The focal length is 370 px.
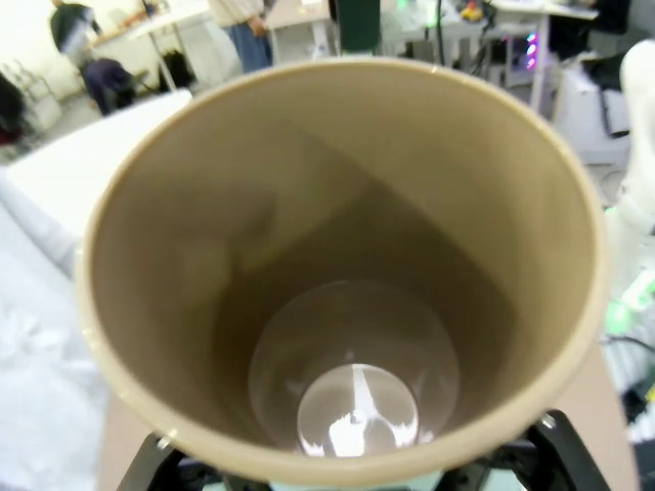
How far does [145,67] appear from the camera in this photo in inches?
128.64

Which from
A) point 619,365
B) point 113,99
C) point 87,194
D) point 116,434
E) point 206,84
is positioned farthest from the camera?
point 206,84

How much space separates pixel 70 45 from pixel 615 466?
5.12m

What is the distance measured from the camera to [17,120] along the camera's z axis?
5.841ft

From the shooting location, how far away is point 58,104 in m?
3.99

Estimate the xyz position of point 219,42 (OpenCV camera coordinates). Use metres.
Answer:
(-1.081, -2.089, 3.209)

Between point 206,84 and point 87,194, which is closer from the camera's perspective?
point 87,194

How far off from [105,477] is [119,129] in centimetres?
98.1

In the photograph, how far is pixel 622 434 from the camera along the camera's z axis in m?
0.26

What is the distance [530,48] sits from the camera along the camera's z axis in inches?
85.95

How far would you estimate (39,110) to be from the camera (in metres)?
3.68

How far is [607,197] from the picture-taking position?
163.5 centimetres

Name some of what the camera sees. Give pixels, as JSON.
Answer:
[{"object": "brown cup", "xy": [348, 287]}]

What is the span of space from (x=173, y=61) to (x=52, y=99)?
7.783 ft

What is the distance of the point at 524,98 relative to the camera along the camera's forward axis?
2.18 metres

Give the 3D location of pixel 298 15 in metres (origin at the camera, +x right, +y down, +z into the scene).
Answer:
(-0.136, -1.094, 1.487)

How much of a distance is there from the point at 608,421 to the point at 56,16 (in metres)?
5.16

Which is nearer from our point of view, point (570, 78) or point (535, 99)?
point (570, 78)
